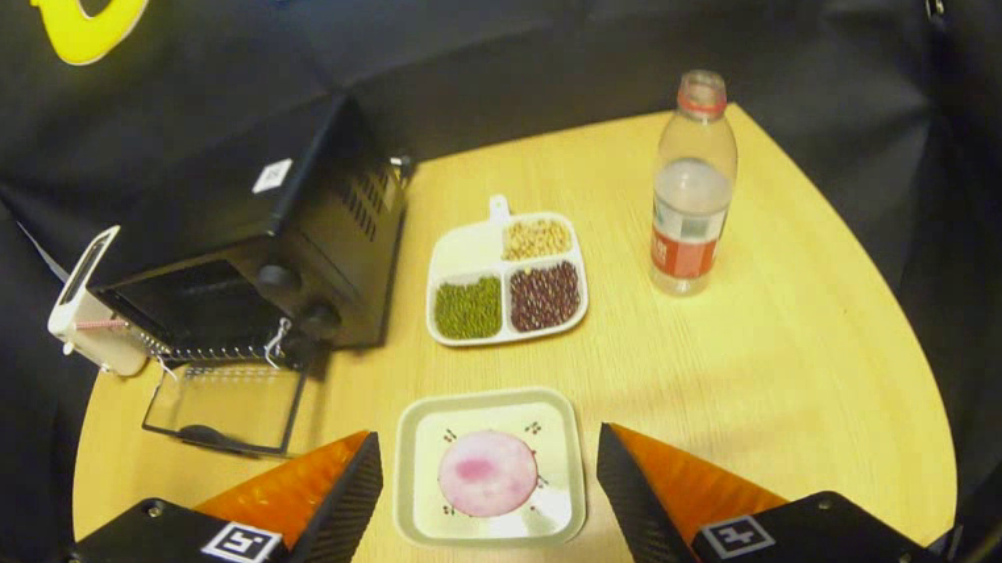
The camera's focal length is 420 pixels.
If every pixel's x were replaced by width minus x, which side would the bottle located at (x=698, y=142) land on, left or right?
Left.
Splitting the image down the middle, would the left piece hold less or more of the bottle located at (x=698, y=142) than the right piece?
Less.
